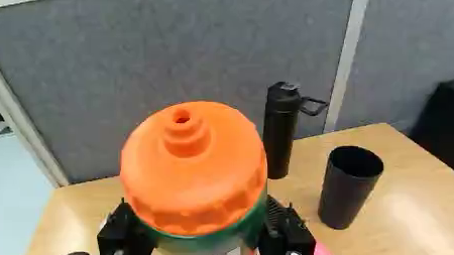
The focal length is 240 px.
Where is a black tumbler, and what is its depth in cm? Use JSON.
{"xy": [334, 210], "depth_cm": 47.6}
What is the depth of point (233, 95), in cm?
65.4
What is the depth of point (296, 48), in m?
0.609
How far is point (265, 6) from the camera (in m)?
0.538
